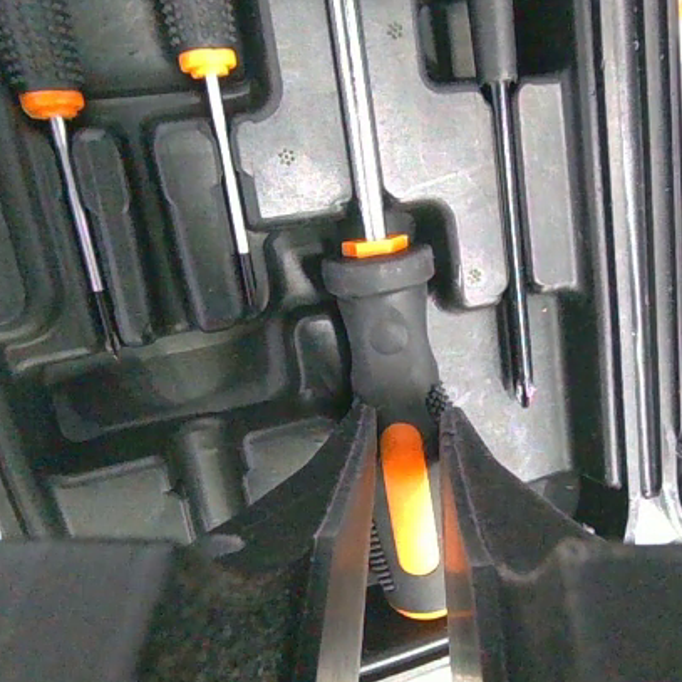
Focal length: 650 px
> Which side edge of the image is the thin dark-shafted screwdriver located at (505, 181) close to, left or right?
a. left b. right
b.
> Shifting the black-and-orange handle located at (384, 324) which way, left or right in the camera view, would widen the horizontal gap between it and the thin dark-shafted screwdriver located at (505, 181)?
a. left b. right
a.
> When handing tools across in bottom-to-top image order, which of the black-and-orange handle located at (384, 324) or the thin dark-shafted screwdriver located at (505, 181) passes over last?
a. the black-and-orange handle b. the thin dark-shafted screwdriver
b.
